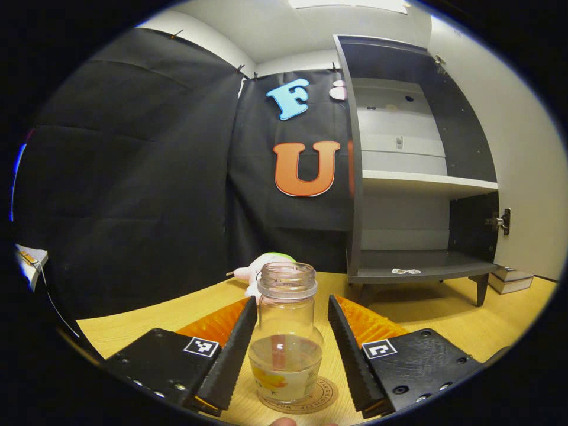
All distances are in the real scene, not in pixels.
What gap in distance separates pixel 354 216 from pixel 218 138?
80.8 centimetres

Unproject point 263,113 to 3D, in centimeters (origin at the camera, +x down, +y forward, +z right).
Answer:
(-60.9, 89.6, -12.2)

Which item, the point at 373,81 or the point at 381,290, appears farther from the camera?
the point at 373,81

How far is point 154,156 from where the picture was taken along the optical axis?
61.9 cm

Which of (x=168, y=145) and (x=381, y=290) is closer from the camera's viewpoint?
(x=381, y=290)

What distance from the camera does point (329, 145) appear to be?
2.486 ft

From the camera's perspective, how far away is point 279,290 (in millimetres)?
112

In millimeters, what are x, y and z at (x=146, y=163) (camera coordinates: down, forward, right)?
(-229, 598, -566)

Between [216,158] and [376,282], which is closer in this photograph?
[376,282]

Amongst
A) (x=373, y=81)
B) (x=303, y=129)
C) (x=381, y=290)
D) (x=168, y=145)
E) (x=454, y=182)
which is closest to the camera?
(x=454, y=182)

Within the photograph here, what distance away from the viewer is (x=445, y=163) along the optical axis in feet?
1.436

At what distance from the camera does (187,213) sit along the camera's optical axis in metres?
0.738

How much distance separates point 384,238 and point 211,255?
2.378 feet

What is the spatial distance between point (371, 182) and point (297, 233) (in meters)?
0.512

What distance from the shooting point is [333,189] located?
2.380 ft

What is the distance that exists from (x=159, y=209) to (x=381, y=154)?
2.782ft

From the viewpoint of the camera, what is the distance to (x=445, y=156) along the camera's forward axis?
1.428 ft

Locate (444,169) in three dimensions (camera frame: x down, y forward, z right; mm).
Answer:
(-166, 440, 519)

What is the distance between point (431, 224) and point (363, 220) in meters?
0.224

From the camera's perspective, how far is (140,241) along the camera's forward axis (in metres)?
0.589

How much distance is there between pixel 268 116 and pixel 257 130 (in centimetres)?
11.8

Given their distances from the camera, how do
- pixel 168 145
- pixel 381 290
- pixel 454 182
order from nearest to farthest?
pixel 454 182
pixel 381 290
pixel 168 145

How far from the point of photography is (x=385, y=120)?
513mm
